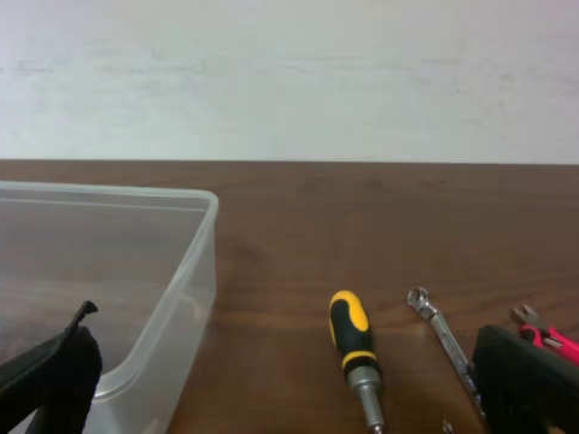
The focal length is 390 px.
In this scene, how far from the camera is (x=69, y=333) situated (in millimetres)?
84

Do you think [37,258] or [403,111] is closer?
[37,258]

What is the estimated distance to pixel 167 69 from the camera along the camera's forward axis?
0.55 metres

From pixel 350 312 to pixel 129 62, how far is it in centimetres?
47.5

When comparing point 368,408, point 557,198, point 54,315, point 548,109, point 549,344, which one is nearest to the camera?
point 368,408

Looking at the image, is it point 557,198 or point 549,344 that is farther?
point 557,198

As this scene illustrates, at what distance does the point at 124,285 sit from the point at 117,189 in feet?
0.34

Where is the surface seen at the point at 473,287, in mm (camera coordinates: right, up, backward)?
(171, -66, -367)

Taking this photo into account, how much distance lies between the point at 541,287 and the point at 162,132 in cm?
53.1

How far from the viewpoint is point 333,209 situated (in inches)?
19.21

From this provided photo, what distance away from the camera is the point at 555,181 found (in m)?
0.56

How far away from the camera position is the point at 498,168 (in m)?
0.59

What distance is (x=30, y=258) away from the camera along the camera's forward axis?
339 millimetres

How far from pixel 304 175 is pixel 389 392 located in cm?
35.2

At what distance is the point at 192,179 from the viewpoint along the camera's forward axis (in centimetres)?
55.8

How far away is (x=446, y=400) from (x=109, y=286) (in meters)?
0.29

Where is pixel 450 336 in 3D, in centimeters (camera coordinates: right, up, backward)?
(12.6, -9.4, -30.8)

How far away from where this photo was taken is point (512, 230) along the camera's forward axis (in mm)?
447

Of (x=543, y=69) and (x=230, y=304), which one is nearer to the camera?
(x=230, y=304)

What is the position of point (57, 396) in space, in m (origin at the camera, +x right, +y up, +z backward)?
(-0.049, -0.038, -0.081)

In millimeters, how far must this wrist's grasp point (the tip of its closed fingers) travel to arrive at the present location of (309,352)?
219

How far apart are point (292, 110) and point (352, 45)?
12.1 cm

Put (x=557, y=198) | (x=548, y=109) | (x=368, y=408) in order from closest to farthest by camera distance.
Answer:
1. (x=368, y=408)
2. (x=557, y=198)
3. (x=548, y=109)

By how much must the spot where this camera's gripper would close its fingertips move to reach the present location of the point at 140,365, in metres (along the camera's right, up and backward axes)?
(-0.065, -0.033, -0.080)

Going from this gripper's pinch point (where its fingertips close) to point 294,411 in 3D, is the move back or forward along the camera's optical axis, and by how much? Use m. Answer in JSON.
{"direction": "forward", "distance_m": 0.166}

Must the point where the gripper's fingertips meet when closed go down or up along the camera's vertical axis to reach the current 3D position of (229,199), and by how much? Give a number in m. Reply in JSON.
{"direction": "up", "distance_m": 0.057}

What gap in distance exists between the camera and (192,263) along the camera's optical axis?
0.783 ft
